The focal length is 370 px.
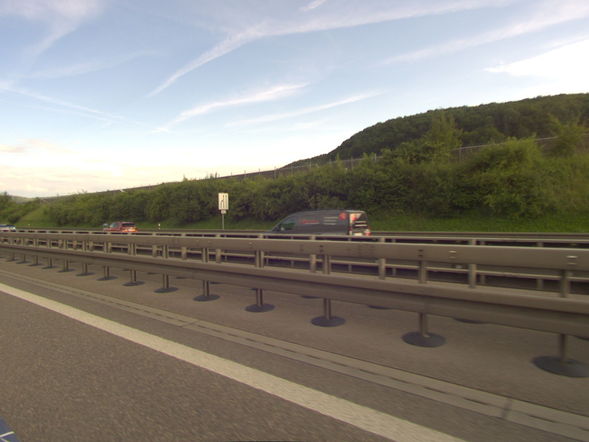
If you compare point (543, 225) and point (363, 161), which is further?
point (363, 161)

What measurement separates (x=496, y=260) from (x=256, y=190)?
34.5m

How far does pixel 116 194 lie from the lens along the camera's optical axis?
67041mm

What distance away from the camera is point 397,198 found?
3010 cm

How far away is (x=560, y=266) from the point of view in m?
3.65

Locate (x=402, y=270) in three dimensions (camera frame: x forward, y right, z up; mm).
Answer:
(6163, 1755, -784)

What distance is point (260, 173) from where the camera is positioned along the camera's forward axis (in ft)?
155

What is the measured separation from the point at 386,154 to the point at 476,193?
9.14 m

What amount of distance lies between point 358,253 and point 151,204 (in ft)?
159

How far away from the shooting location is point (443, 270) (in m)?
5.76

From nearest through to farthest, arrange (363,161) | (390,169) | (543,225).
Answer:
(543,225) < (390,169) < (363,161)

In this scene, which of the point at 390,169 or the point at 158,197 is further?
the point at 158,197

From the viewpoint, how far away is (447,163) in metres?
30.5

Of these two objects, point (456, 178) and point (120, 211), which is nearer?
point (456, 178)

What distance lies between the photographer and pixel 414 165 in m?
31.0

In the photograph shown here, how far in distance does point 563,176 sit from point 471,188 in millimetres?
6115

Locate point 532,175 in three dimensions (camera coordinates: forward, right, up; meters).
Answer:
(25.20, 15.48, 2.89)

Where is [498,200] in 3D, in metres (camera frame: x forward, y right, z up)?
(24.98, 13.25, 1.29)

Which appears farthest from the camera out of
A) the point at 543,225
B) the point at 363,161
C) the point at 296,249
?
the point at 363,161

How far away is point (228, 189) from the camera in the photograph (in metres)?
43.2

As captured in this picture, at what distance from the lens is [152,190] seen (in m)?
52.2

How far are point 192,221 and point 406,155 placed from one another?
25723 mm

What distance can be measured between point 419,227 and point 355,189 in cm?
2067
